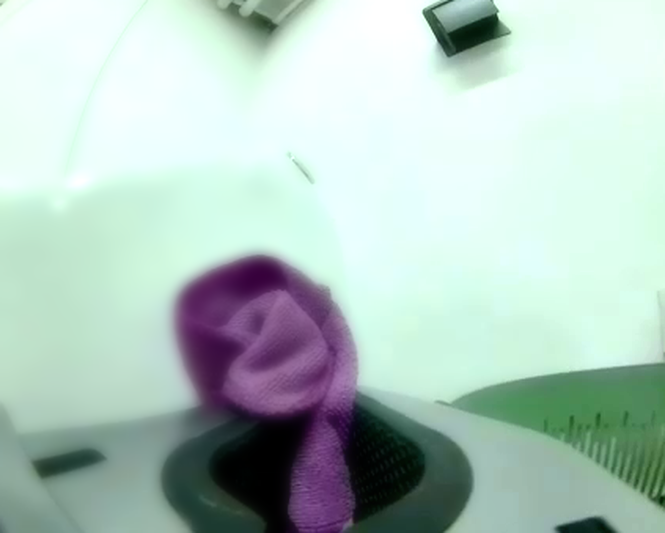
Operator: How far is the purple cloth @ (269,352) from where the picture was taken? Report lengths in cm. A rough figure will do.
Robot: approximately 9cm
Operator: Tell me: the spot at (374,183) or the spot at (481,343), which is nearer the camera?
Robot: the spot at (481,343)
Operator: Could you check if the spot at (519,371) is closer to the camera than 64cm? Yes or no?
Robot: yes
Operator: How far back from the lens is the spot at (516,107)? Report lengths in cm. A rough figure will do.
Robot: approximately 34cm
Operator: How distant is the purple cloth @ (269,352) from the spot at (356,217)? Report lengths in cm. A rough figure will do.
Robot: approximately 49cm
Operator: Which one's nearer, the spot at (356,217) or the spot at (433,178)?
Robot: the spot at (433,178)
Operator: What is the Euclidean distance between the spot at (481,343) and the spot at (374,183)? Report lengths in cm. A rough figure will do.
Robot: approximately 40cm
